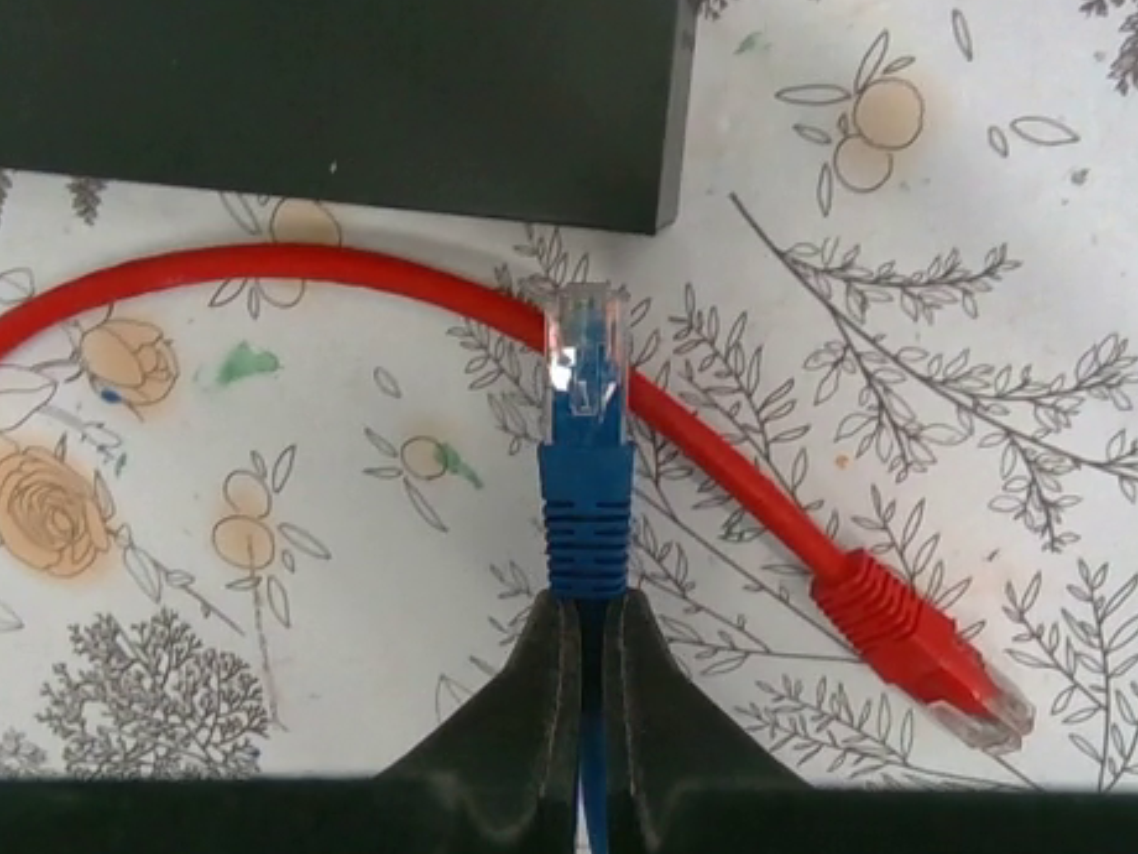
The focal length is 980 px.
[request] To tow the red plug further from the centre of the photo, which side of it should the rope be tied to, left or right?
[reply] right
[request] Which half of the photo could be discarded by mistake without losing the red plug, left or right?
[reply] left
